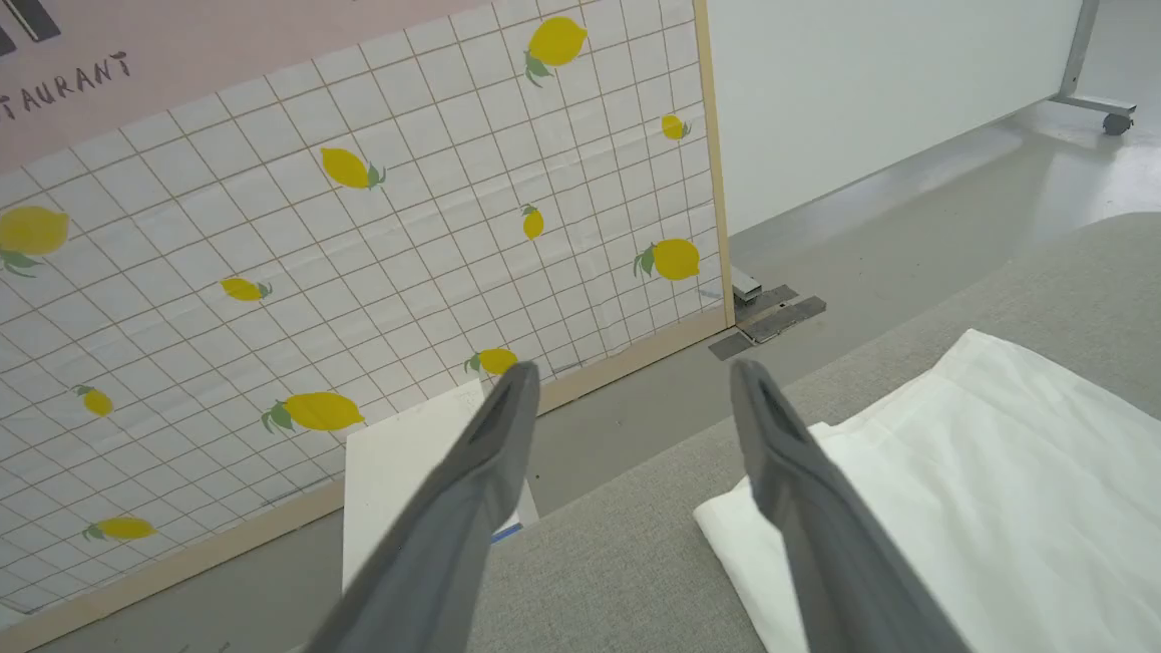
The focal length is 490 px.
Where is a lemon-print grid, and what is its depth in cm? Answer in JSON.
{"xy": [412, 279], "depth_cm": 66.9}
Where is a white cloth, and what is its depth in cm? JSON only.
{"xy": [1067, 518], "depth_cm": 25.2}
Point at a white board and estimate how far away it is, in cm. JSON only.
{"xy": [853, 78], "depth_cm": 94.2}
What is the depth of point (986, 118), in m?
1.159
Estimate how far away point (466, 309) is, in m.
0.727
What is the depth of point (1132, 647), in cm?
20.5
